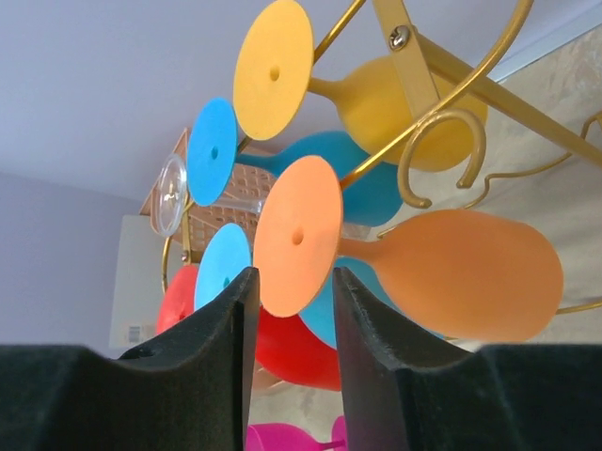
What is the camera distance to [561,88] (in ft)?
1.421

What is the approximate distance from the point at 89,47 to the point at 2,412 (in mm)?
537

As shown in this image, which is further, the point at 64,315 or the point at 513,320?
the point at 64,315

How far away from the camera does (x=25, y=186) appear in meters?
0.803

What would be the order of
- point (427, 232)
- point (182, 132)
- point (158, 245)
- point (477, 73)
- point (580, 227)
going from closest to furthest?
point (477, 73)
point (427, 232)
point (580, 227)
point (182, 132)
point (158, 245)

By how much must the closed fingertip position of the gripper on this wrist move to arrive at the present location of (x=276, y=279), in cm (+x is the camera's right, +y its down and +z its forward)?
(-1.0, 0.8, 4.7)

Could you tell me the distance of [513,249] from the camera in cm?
22.8

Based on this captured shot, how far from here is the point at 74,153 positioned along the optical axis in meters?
0.706

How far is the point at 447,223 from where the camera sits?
0.225 m

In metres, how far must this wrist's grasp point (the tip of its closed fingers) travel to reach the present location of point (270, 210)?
0.073

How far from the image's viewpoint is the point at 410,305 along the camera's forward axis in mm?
226

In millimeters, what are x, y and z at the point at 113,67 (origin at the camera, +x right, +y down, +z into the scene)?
(-231, -195, 502)

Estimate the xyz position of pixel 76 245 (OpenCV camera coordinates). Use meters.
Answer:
(-0.458, 0.041, 0.827)

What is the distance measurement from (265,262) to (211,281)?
0.069m

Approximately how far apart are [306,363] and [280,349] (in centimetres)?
2.5

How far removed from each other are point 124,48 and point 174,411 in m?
0.513

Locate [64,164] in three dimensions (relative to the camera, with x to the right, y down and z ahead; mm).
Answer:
(-436, -112, 747)

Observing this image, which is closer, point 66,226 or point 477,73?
point 477,73

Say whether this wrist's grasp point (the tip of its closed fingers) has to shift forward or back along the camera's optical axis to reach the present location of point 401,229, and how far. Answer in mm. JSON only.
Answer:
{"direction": "forward", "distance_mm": 77}

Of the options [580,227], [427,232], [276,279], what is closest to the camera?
[276,279]

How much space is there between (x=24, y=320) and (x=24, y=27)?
53.9 centimetres

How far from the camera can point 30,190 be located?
0.805 meters

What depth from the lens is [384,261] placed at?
0.722ft

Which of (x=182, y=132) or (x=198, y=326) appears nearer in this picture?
(x=198, y=326)

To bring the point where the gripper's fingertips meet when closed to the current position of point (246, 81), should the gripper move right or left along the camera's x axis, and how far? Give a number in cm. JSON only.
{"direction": "left", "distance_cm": 3.1}

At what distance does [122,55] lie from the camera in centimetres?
48.3
